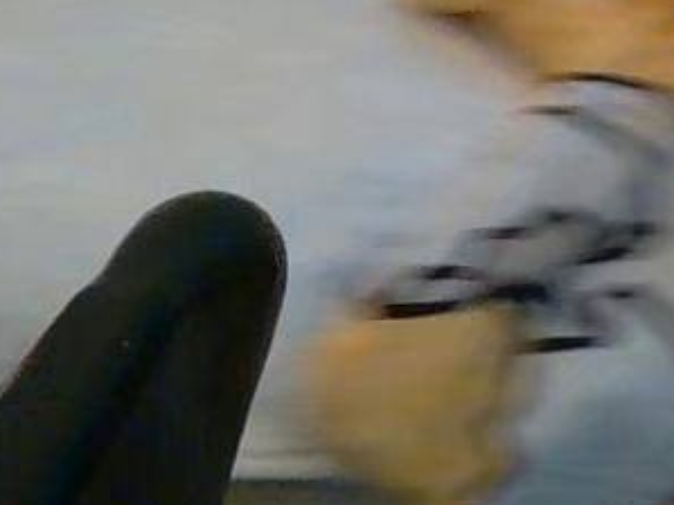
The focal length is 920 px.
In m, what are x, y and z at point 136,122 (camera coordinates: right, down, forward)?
(-0.096, -0.064, 0.470)

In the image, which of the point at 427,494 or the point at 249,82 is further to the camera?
the point at 249,82

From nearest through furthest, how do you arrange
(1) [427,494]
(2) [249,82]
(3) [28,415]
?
(3) [28,415], (1) [427,494], (2) [249,82]

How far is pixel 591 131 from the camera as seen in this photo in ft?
1.262

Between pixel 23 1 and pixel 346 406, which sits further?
pixel 23 1

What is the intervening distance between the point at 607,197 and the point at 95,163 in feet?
0.771

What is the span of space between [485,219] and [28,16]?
0.329m

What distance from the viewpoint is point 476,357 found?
368 mm

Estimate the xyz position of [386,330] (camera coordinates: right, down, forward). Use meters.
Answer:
(0.021, 0.031, 0.370)

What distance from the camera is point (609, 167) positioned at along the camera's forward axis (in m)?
0.378

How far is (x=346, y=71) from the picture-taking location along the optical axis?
1.630ft

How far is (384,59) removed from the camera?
1.648ft

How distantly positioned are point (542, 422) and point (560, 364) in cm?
2.4

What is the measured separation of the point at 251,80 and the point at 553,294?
21.4 cm

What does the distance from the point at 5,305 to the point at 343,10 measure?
26.2cm

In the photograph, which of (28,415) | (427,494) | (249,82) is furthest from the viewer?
(249,82)

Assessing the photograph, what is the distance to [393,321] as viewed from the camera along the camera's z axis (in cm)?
37.1

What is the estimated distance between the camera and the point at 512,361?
0.367 m

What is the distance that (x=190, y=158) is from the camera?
0.445m

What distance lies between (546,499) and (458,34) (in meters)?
0.267

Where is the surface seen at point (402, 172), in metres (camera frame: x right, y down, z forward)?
(0.030, -0.036, 0.416)

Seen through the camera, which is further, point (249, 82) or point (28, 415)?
point (249, 82)

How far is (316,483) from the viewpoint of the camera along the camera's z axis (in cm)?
39.5
